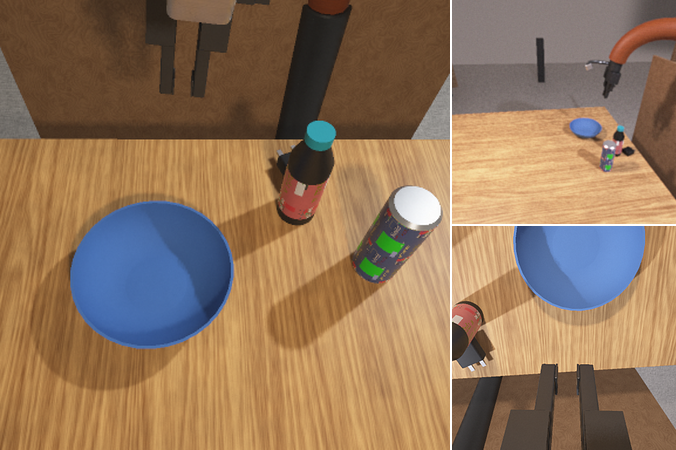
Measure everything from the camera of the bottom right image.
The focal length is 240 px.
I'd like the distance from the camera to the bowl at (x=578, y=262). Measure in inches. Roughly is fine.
14 inches

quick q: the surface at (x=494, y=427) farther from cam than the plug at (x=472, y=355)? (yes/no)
Yes

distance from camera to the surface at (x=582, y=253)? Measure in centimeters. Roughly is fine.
35 centimeters

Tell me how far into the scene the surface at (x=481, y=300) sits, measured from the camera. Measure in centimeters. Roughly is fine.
38 centimeters

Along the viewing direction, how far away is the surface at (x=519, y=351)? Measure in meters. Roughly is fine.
0.42 meters

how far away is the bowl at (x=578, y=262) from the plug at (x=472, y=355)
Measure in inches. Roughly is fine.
9 inches

